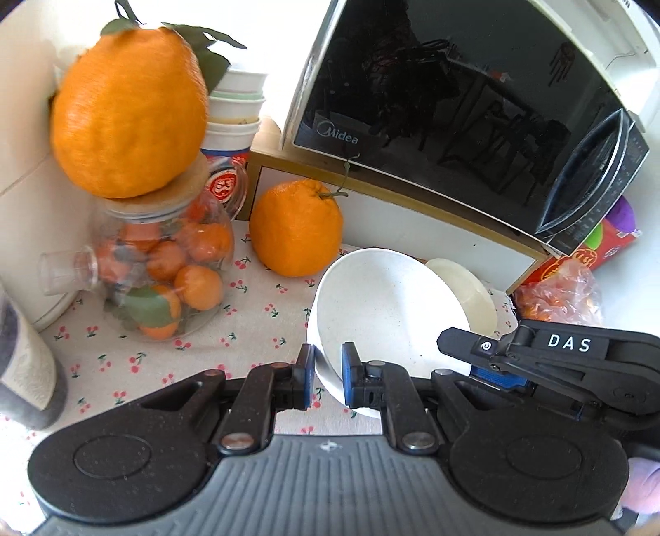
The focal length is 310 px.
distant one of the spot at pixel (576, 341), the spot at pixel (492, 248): The spot at pixel (492, 248).
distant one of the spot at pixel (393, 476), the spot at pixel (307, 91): The spot at pixel (307, 91).
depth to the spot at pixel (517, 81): 20.5 cm.
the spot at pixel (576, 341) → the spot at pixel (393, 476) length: 10.3 cm.
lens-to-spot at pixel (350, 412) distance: 24.6 cm.
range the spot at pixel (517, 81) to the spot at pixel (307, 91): 20.1 cm.
